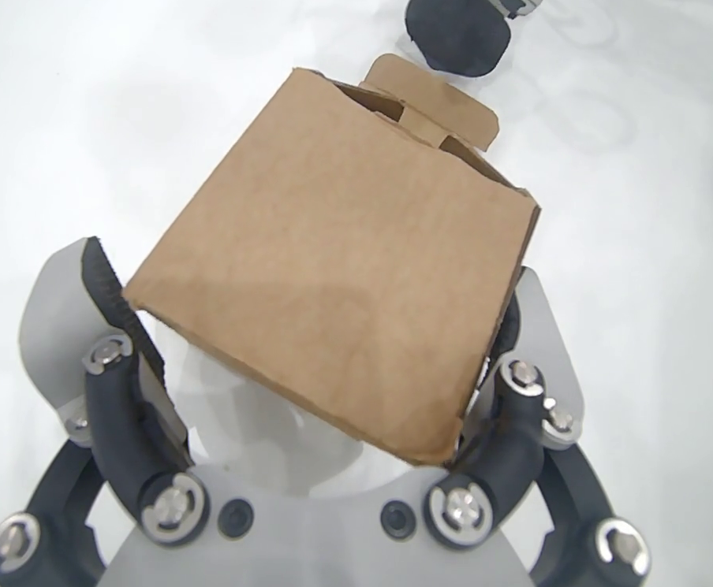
| the spot at (465,189) distance from lens | 9.8 cm |
| distance from camera to the spot at (79,318) | 7.7 cm |
| the spot at (598,208) camera depth | 22.2 cm |
| camera-to-spot at (678,101) distance | 27.0 cm |
| distance the spot at (204,436) to the spot at (597,13) | 38.9 cm |
| nearer of the spot at (377,131) and the spot at (204,436) | the spot at (377,131) |
| camera range to the spot at (597,13) | 27.6 cm |
